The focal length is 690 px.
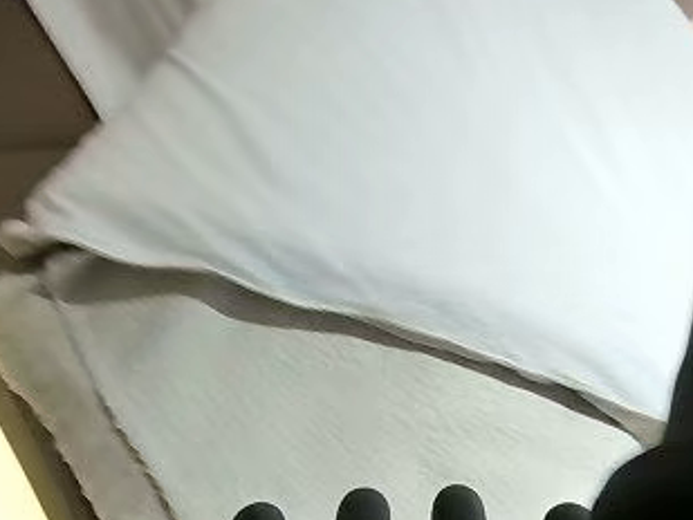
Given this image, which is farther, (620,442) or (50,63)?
(50,63)

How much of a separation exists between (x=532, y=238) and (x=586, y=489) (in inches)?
7.72

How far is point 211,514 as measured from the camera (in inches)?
17.26

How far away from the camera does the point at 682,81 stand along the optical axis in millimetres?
900

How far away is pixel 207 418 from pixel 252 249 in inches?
4.51

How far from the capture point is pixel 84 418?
48.2cm

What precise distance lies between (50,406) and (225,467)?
142 millimetres

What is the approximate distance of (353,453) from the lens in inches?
17.55

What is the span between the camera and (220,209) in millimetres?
469

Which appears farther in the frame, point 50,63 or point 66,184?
point 50,63

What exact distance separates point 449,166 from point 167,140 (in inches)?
8.04

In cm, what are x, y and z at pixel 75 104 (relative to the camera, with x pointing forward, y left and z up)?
(69.2, 24.9, 14.1)

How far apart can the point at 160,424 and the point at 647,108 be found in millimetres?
688

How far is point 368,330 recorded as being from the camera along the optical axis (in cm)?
46.1

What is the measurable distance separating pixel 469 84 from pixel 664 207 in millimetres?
265

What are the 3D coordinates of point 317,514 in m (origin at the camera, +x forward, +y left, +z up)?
(0.435, 0.019, -0.166)

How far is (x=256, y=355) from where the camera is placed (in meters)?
0.456

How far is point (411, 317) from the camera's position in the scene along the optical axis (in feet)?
1.516

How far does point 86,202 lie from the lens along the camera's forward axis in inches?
18.80

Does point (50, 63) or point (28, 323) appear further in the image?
point (50, 63)

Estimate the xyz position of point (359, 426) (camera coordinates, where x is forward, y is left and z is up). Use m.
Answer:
(0.448, -0.009, -0.112)
